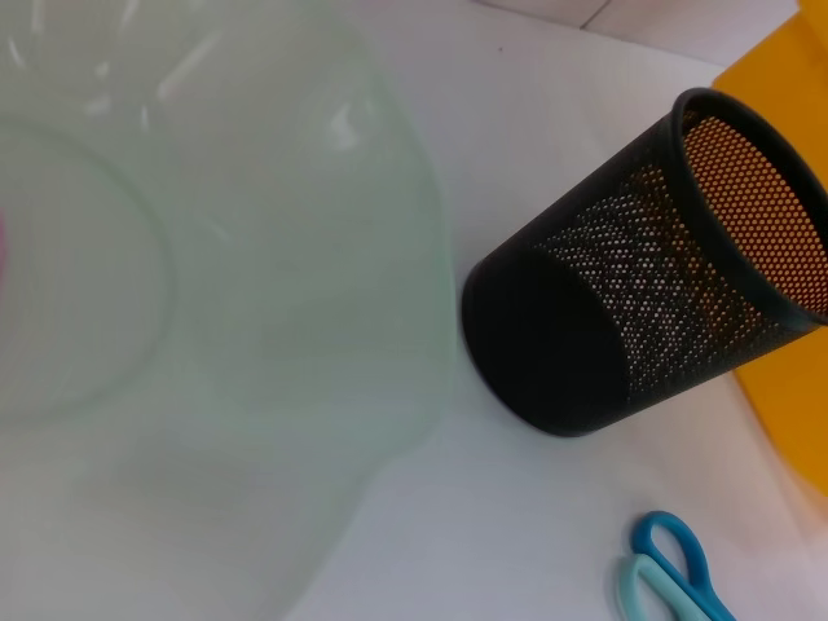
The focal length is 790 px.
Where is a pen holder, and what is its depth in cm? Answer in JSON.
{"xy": [646, 273], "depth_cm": 23.2}
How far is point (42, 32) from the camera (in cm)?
22.6
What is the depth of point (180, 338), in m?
0.222
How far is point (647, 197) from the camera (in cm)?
22.7
